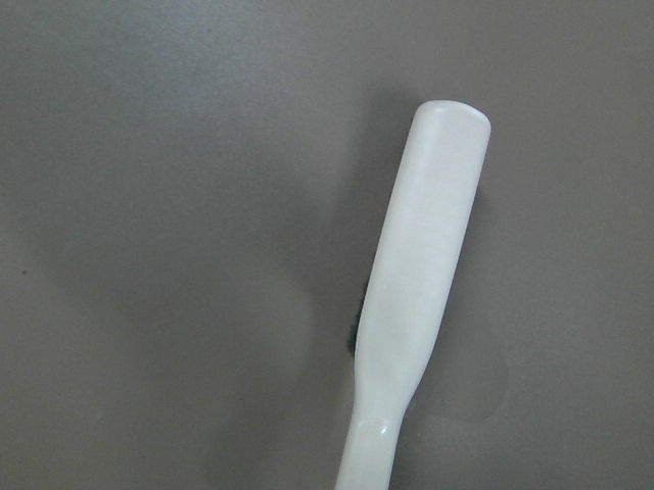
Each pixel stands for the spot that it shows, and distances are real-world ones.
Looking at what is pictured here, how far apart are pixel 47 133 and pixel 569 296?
1.070ft

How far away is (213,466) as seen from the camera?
280mm

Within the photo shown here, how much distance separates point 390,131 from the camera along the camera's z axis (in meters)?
0.282

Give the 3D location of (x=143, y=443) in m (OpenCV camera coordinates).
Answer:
(-0.109, 0.118, 0.279)

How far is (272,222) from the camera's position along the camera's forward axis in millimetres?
280

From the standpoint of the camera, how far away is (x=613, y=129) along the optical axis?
28.6 cm

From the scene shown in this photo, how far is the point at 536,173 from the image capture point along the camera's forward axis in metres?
0.285

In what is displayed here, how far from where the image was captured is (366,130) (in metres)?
0.282

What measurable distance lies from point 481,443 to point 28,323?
0.915 ft

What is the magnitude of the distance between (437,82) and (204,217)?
16.1cm

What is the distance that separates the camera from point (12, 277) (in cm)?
27.7

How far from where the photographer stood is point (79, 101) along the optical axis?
27.8 centimetres

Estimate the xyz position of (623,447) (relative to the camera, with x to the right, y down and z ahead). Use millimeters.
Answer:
(180, 125, 286)

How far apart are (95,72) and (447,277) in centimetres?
23.3

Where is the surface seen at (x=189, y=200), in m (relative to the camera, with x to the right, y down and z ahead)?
(-0.082, -0.025, 0.279)

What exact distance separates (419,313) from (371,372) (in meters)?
0.036

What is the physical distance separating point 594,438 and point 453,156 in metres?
0.198

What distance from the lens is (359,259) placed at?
0.925 ft
